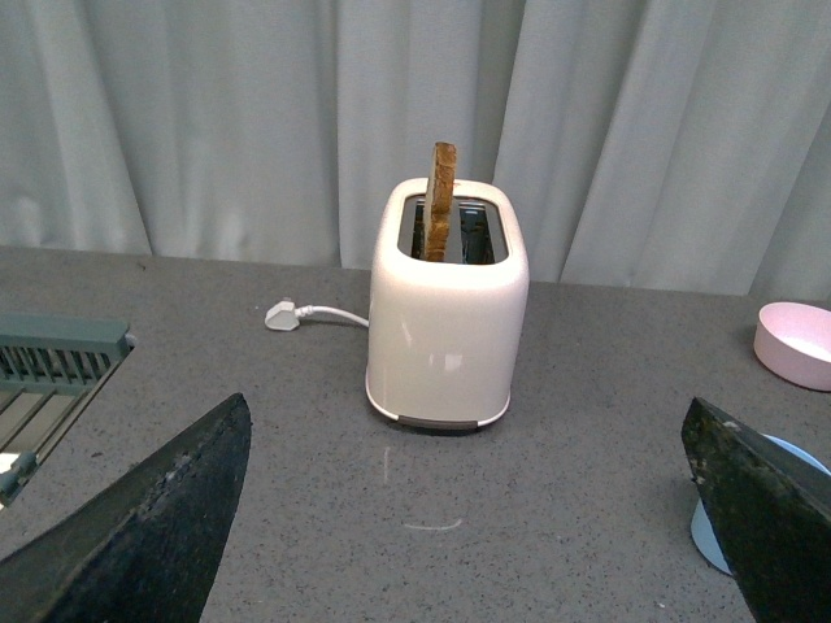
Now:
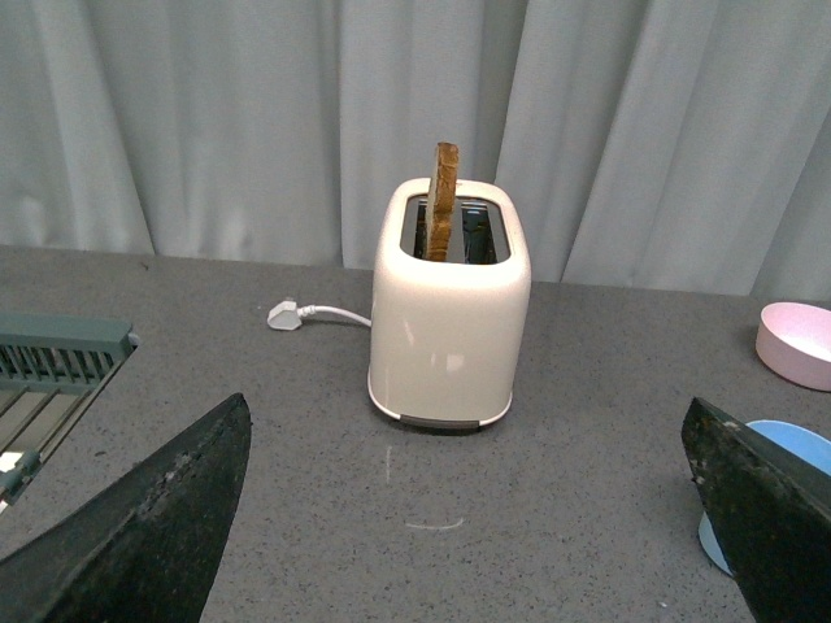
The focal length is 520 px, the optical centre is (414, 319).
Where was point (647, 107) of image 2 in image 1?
[645, 106]
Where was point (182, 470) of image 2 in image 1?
on the gripper
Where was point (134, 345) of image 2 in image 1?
[131, 346]
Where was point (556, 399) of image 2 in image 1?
[554, 399]
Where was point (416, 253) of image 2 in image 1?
[413, 253]
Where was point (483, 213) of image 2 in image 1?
[481, 213]
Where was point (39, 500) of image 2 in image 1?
[35, 502]
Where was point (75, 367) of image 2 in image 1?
[72, 368]
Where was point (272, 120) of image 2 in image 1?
[269, 119]
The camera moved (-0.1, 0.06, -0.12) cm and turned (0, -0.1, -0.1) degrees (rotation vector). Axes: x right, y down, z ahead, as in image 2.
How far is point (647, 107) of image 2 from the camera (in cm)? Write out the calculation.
Same point in image 1: (645, 106)
Lens distortion: small
Without the rotation = (645, 106) rotated by (0, 0.1, 0.1) degrees = (646, 106)
Parallax in x = 646 - 647 = -1 px, too small to triangulate
Estimated depth ~ 57.8 cm
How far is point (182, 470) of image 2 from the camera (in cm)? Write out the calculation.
Same point in image 1: it moves with the camera, so can't triangulate
Estimated depth ~ 7.5 cm
